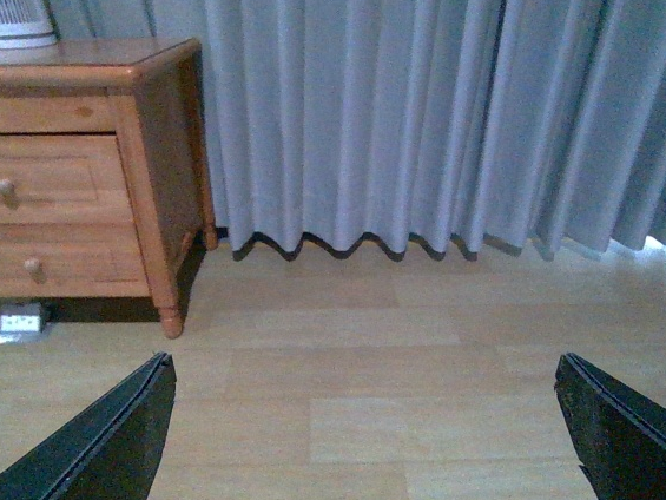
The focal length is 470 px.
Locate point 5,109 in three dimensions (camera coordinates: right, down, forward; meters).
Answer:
(-0.473, -0.203, 0.669)

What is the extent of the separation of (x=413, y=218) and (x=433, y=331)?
25.2 centimetres

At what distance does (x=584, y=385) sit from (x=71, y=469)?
0.297 feet

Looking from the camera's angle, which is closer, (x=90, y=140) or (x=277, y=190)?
(x=90, y=140)

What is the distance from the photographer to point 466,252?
1.246 meters

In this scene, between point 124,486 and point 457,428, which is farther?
point 457,428

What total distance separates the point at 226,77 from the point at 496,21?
512 mm

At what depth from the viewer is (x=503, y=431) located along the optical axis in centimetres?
74.9

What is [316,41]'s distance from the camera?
90.6 cm

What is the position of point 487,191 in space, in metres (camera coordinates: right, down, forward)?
(0.304, -0.115, 0.933)

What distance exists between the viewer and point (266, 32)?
0.887 meters

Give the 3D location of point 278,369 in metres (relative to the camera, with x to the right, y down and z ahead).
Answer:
(-0.101, 0.224, 0.868)

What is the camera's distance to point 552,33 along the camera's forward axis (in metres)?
0.868

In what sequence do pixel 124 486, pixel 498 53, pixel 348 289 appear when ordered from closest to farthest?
pixel 124 486
pixel 498 53
pixel 348 289

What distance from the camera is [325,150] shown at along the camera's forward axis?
0.993 m

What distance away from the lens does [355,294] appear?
3.569ft

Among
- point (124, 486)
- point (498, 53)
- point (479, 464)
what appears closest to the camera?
point (124, 486)

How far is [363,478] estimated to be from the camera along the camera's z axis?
667 millimetres

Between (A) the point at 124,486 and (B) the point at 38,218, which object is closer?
(A) the point at 124,486

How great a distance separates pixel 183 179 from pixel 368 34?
444mm

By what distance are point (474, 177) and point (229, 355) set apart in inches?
24.06

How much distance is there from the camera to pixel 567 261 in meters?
1.187

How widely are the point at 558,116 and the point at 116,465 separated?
38.95 inches
